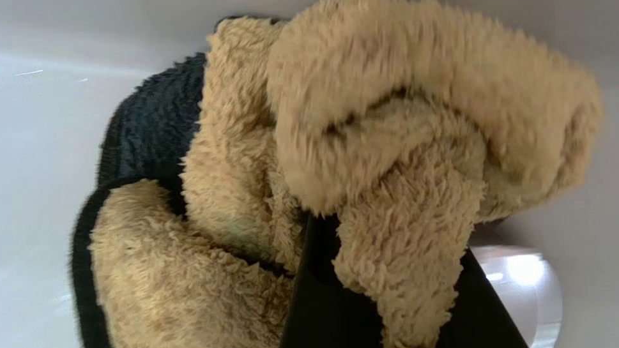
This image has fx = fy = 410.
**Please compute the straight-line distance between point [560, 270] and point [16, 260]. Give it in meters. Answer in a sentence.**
The vector from point [560, 270] to point [16, 260] has a length of 0.191 m.

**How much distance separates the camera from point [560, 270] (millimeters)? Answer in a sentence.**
The depth of point [560, 270] is 133 mm.

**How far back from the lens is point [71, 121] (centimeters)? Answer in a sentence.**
The distance between the lens and point [71, 121] is 15.2 cm.

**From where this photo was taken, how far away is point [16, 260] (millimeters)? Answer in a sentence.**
The distance from the camera to point [16, 260] is 154 mm.

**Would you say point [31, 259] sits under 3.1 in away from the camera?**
no

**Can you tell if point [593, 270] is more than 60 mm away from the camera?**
yes

